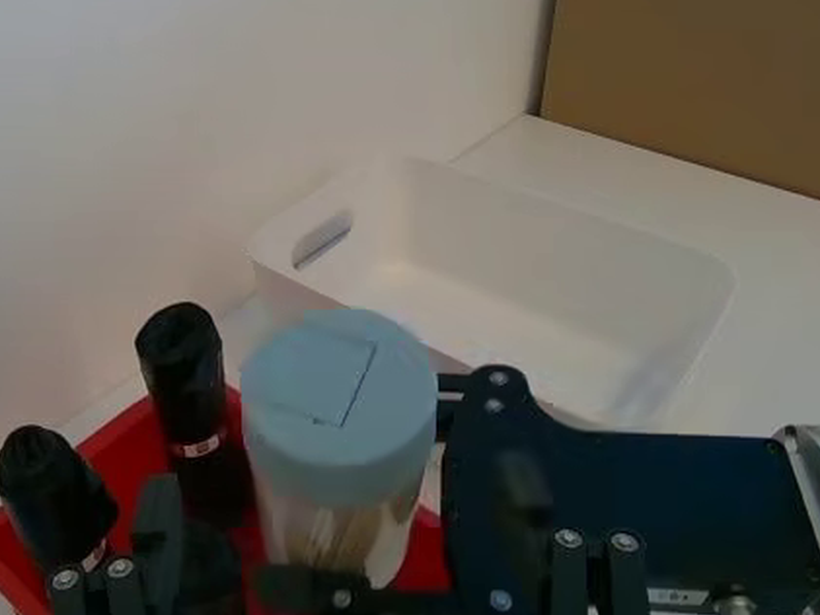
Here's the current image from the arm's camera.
Input: How wide should I open the fingers to get around the jar at (339,392) in cm? Just the number.
Output: 4.6
Input: Say the depth of the jar at (339,392). Use cm. Just the number.
Output: 18.6
Input: I need the length of the jar at (339,392). Use cm. Just the number.
Output: 7.1
